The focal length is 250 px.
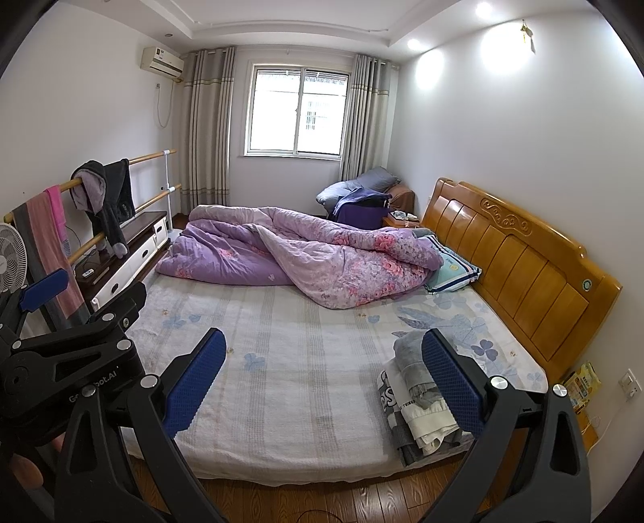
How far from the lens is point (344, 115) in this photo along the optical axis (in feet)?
10.018

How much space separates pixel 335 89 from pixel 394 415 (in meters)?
3.735

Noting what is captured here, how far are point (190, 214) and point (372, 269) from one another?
1.393m

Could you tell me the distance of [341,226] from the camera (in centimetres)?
163.5

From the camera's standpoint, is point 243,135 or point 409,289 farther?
point 243,135

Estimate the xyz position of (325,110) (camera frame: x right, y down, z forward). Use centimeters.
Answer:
(4.6, -217.7, 307.8)

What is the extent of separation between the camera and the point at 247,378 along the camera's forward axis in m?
0.765

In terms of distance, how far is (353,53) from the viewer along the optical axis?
2.506 meters

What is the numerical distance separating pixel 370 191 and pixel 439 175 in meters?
0.810

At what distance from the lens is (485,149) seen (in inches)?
55.76

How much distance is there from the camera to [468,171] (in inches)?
65.70

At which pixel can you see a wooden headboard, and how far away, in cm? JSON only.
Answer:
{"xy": [524, 257], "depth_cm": 102.5}

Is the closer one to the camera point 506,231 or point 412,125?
point 506,231

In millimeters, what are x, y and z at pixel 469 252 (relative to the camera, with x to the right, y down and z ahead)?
(1012, -68, 1486)

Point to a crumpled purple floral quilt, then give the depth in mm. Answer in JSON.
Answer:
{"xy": [305, 253], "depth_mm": 1320}

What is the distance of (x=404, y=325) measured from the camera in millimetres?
1105

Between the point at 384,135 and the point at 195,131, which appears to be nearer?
the point at 195,131

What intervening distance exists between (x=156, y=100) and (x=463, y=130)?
3386 millimetres

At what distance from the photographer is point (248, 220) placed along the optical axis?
5.457 ft
